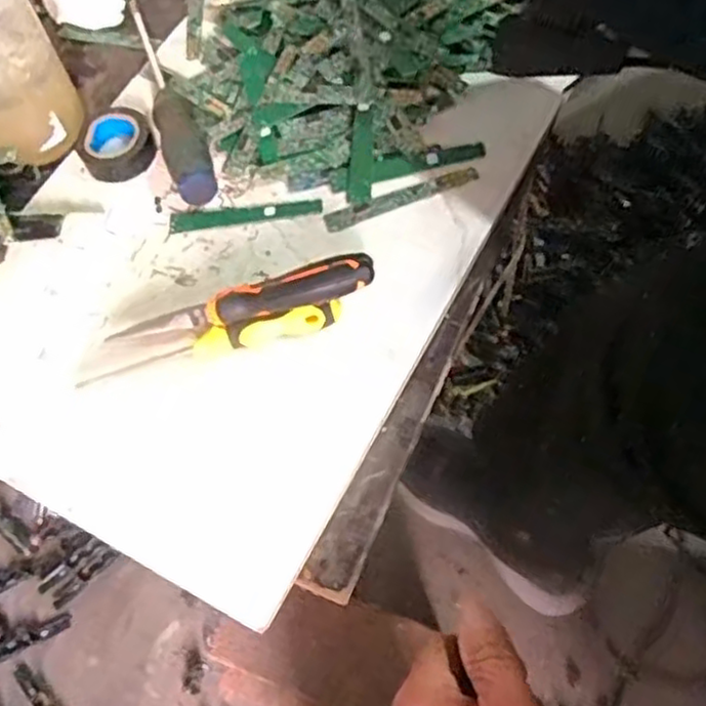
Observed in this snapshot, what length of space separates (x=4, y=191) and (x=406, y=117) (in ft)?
0.92

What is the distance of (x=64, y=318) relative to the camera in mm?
437

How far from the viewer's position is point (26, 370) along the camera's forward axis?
42.2 cm

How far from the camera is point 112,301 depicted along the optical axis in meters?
0.44

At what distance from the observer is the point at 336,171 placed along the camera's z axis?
0.47 meters

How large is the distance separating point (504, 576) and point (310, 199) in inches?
18.71

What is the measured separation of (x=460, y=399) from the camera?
0.86 m

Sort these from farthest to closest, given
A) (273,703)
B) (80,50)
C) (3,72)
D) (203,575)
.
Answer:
(273,703), (80,50), (3,72), (203,575)

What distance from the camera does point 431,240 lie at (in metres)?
0.44

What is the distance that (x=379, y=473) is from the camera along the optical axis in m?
0.39

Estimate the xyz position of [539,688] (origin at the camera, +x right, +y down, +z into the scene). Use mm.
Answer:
(184, 330, 695)

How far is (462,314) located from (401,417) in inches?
3.03

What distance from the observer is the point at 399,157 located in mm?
474

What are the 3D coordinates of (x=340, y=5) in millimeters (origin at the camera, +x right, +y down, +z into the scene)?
(-9, -224, 489)

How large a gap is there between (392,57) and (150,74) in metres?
0.18

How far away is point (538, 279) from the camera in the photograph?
86.6 cm

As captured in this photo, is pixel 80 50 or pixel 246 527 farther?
pixel 80 50

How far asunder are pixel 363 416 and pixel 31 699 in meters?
0.58

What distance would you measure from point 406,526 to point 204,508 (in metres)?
0.44

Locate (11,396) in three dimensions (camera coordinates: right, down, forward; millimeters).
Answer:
(-202, 25, 414)

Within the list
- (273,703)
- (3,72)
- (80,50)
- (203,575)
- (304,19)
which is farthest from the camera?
(273,703)

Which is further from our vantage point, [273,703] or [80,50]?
[273,703]

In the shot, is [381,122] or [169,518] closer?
[169,518]
